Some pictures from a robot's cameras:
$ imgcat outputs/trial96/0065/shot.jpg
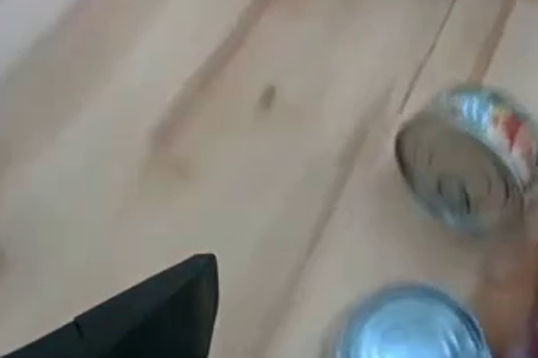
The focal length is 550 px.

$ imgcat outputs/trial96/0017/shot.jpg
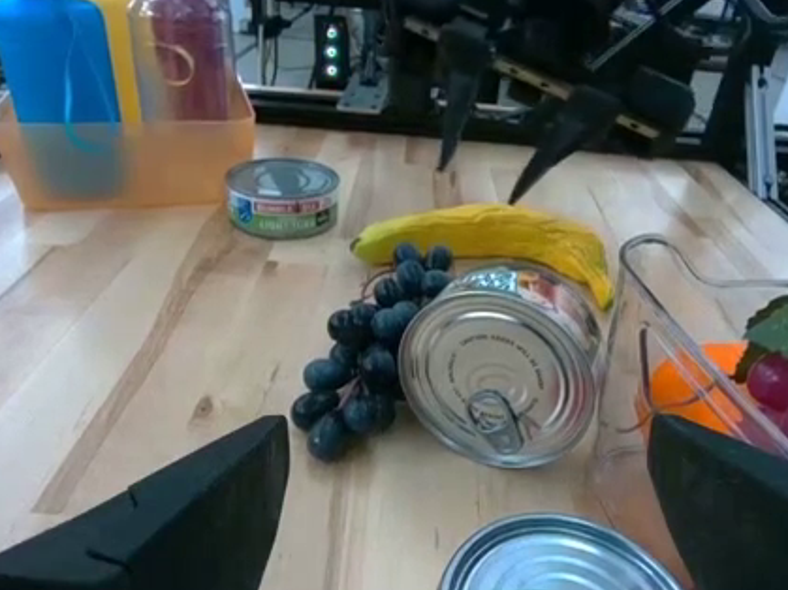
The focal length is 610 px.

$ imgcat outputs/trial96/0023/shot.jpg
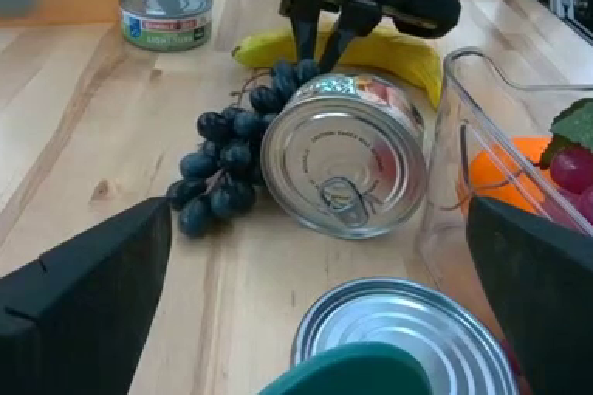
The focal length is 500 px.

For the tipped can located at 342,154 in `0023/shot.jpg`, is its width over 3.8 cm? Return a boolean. True
